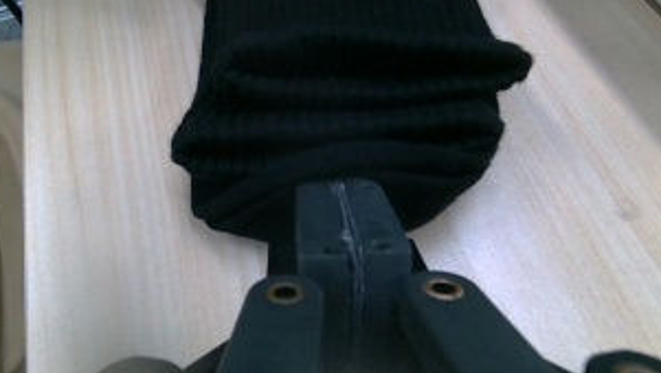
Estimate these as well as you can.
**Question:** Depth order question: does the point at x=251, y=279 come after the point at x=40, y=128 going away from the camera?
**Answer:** No

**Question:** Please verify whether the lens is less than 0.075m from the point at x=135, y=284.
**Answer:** No

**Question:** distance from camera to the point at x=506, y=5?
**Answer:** 0.155m

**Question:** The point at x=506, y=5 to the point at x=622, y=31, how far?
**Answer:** 0.034m

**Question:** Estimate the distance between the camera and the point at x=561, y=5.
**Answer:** 0.155m

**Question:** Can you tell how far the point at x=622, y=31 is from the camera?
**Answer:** 0.149m

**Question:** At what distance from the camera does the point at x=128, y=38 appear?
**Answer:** 0.153m

